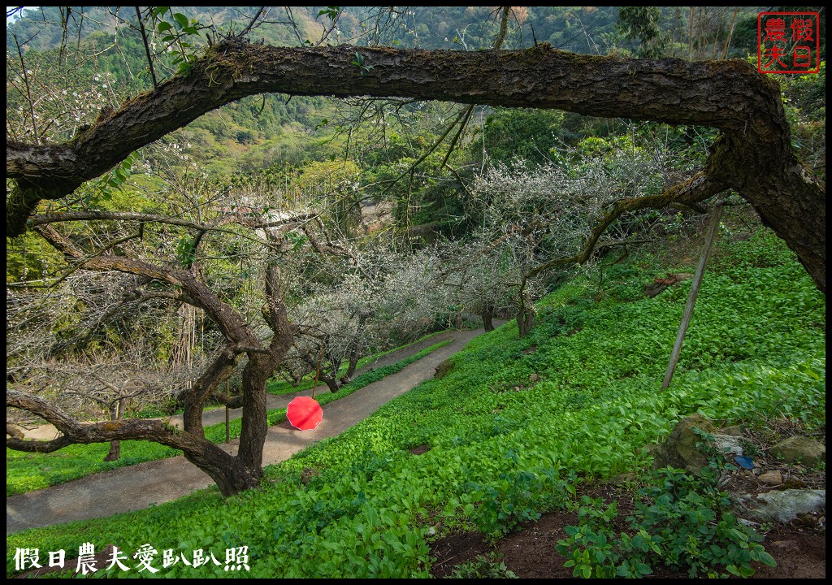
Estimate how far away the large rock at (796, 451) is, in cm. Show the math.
Edge pixels: (769, 449), (824, 459)
True size ≈ 37.4 cm
Size in pixels = sqrt((824 - 769)^2 + (459 - 449)^2) = 56 px
Focal length ≈ 430 px
Distance = focal length * true size / size in pixels = 430 * 37.4 / 56 = 287.2 cm
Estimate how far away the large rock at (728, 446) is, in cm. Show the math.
Edge pixels: (715, 443), (742, 447)
True size ≈ 19.2 cm
Size in pixels = sqrt((742 - 715)^2 + (447 - 443)^2) = 27 px
Distance = focal length * true size / size in pixels = 430 * 19.2 / 27 = 305.8 cm
